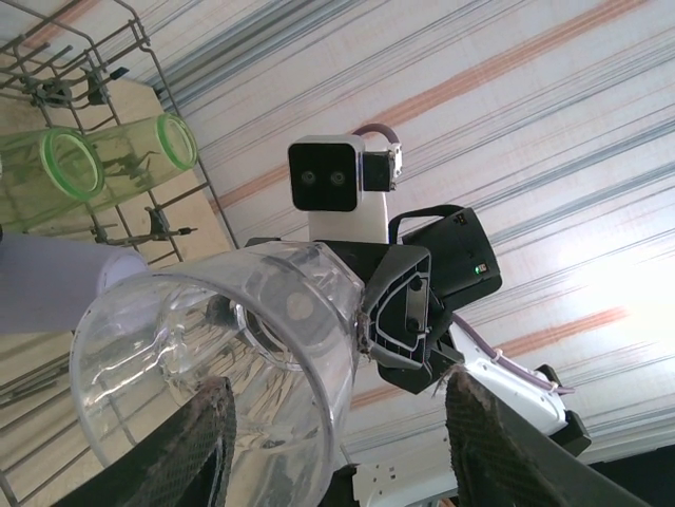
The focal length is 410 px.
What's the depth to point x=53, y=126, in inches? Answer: around 18.7 inches
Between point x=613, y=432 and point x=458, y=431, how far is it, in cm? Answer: around 99.5 centimetres
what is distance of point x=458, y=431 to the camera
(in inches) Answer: around 3.6 inches
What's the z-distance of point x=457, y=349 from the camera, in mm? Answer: around 379 millimetres
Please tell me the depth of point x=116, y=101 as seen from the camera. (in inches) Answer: around 26.2 inches
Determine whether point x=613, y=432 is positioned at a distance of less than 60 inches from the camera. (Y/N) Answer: Y
